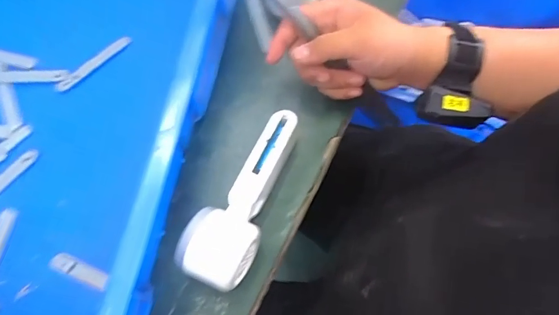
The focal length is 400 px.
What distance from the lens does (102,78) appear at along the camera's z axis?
44.5cm

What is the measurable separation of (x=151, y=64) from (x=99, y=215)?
0.583 ft

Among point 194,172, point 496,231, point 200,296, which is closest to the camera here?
point 496,231

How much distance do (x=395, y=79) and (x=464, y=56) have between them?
0.213ft

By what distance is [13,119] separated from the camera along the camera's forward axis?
432mm

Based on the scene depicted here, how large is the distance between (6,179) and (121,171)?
115 mm

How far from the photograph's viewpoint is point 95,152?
42.2 centimetres

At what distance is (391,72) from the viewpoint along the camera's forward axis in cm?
37.4

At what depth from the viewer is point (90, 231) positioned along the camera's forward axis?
0.392 m

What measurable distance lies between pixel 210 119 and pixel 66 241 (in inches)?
7.31

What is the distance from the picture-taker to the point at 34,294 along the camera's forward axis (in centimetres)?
37.2

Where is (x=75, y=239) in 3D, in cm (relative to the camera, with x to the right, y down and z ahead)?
(-20.1, 8.0, 38.8)

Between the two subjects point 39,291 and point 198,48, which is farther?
point 198,48

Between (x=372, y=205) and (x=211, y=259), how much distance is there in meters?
0.213

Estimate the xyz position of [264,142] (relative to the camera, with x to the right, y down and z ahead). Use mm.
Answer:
(-14, -14, 368)

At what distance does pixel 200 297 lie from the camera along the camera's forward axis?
364mm

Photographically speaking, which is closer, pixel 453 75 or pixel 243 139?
pixel 453 75

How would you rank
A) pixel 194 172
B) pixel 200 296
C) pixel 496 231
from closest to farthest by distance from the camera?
pixel 496 231, pixel 200 296, pixel 194 172

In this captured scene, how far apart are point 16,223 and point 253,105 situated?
269 millimetres

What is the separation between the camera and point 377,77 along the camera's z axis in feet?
1.245

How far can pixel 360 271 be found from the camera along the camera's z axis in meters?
0.391

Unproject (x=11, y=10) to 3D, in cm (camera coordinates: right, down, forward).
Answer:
(-33.5, -18.3, 49.4)
